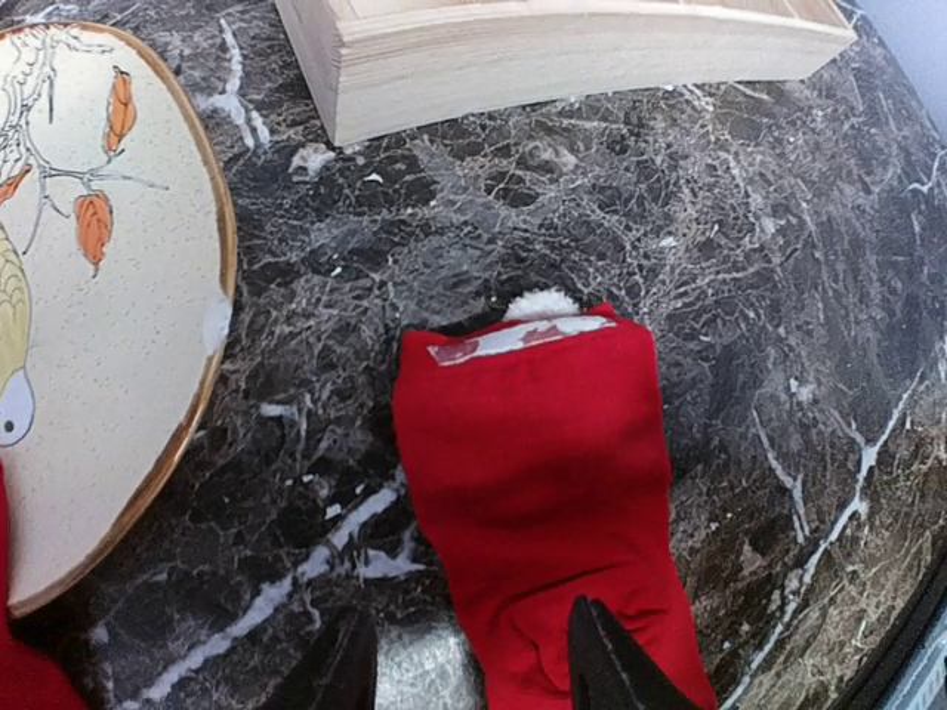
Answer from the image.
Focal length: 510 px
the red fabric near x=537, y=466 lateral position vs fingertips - Right 0.8 in.
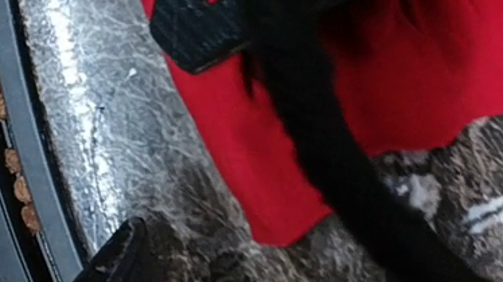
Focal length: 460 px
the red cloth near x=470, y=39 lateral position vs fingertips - Right 2.1 in.
